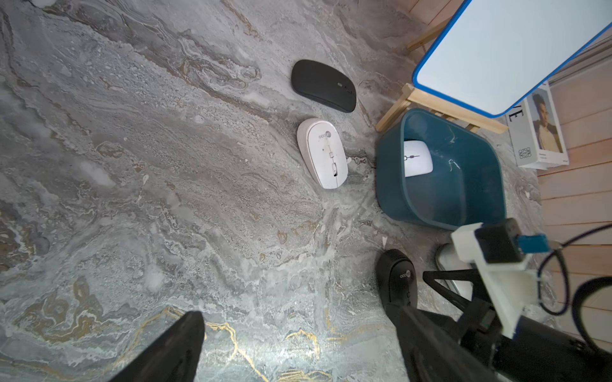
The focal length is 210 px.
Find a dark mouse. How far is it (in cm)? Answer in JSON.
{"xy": [317, 81], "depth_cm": 31.3}
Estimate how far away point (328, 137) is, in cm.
28.7
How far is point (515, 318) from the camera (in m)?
0.198
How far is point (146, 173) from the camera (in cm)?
22.6
